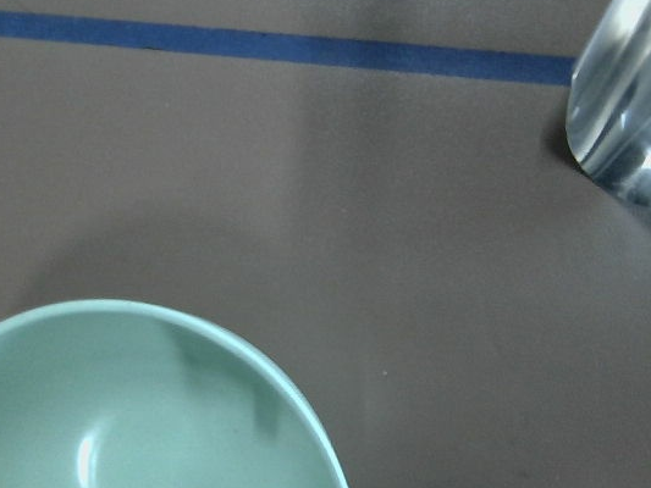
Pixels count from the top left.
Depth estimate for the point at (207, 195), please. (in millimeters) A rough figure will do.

Approximately 204 millimetres.

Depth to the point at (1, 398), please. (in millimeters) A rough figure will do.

Approximately 179 millimetres.

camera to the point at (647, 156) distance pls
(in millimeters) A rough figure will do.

Approximately 181 millimetres.

